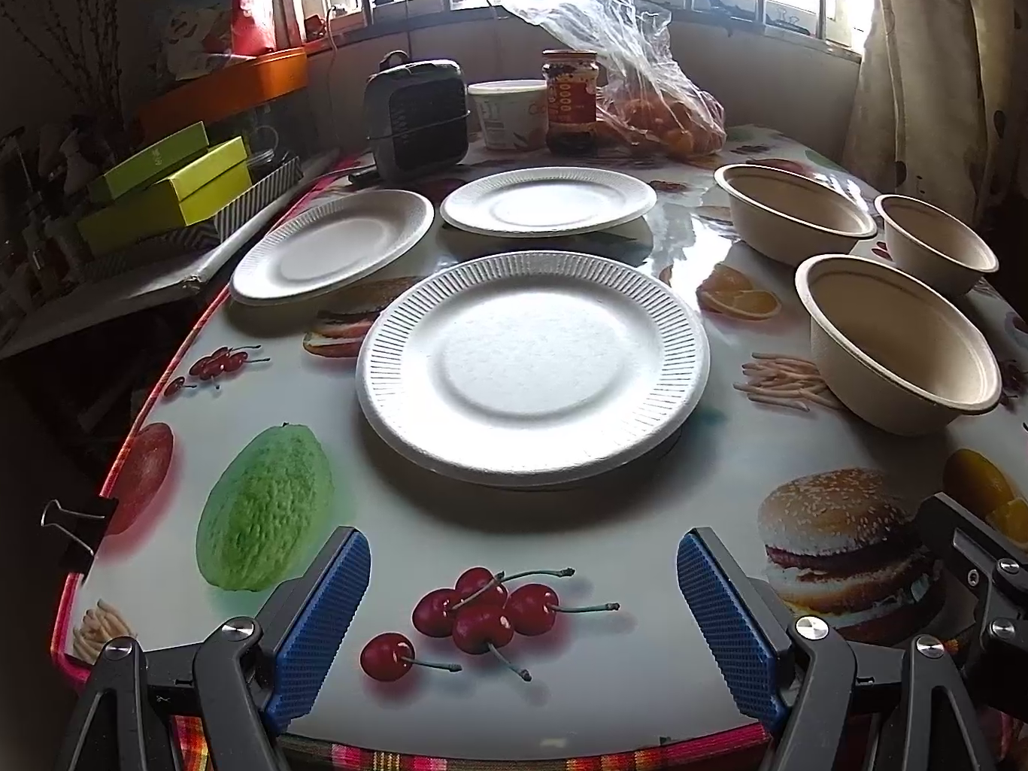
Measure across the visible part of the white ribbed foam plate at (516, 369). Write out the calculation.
Actual span ≈ 16.9 cm
Edges: (358, 368), (708, 368)
Span in the image = 708 − 358 = 350 px
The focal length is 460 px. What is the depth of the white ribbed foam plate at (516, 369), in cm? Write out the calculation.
Distance = focal length × actual span / span in the image = 460 × 16.9 / 350 = 22.2 cm
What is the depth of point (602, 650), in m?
0.134
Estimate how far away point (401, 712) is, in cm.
12.3
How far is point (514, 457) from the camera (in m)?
0.183
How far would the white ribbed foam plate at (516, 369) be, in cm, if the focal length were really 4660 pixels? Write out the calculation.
Distance = focal length × actual span / span in the image = 4660 × 16.9 / 350 = 225.0 cm
